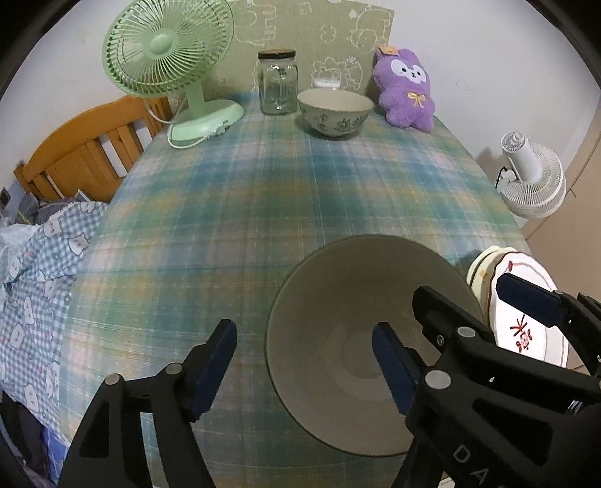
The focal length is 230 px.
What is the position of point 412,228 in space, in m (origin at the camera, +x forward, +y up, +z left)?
(0.257, 0.041, -0.133)

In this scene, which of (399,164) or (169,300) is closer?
(169,300)

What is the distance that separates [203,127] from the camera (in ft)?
1.169

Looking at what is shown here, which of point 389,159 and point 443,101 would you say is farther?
point 443,101

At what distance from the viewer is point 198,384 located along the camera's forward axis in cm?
6.5

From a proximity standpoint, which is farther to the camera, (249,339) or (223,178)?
(223,178)

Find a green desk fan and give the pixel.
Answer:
[169,68]

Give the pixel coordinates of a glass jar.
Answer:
[277, 82]

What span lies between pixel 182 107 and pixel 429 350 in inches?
27.74

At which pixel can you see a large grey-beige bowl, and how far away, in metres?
(360, 300), 0.143 metres

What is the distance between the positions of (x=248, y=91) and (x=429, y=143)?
44.6 cm

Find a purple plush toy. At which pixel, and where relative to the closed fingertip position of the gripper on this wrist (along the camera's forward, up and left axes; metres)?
(405,90), offset (0.216, 0.389, -0.211)

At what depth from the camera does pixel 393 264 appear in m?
0.138

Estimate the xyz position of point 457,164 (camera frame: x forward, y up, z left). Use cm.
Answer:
(34.7, 18.8, -29.9)

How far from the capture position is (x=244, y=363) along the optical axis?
0.586ft

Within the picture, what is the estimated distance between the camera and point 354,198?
27.7 centimetres

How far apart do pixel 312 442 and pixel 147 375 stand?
16.2 centimetres

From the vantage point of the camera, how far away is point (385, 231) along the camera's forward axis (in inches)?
9.92

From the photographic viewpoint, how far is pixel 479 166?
1.175 feet

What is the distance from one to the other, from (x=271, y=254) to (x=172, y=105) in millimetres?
565

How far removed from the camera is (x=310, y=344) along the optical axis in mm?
124

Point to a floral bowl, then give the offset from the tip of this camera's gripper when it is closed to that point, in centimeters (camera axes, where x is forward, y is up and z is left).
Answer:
[335,112], offset (14.9, 24.8, -4.7)
